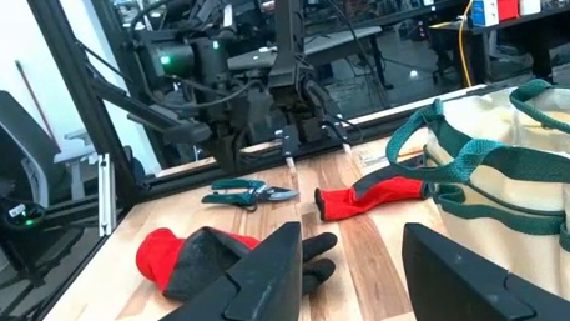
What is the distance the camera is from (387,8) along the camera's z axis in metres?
3.566

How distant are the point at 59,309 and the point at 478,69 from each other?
3.030 metres

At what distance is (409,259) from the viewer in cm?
9.6

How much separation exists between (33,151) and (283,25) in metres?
1.931

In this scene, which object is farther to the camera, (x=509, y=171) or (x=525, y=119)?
(x=525, y=119)

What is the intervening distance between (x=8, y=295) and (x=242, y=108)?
279.6cm

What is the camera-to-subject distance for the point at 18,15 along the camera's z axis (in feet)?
10.598

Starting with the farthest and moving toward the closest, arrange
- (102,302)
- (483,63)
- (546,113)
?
(483,63)
(102,302)
(546,113)

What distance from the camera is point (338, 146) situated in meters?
0.768

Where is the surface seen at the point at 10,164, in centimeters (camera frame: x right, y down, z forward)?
(-137.3, 2.0, 213.7)

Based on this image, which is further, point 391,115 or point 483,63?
point 483,63

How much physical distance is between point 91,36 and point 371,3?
2557mm

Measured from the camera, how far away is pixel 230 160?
638 mm

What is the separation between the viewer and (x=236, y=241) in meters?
0.439

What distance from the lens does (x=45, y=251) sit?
2.879 m

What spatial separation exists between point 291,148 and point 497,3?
227.8 cm

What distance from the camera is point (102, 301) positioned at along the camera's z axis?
49.0cm

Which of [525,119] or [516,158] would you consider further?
[525,119]

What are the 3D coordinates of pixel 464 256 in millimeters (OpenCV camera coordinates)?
(37, 20, 79)

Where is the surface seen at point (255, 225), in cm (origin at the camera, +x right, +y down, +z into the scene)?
(-4.0, 9.0, 56.4)

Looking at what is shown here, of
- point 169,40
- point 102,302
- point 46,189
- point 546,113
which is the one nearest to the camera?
point 546,113

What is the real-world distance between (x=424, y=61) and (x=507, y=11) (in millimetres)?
1159

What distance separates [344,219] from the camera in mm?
500
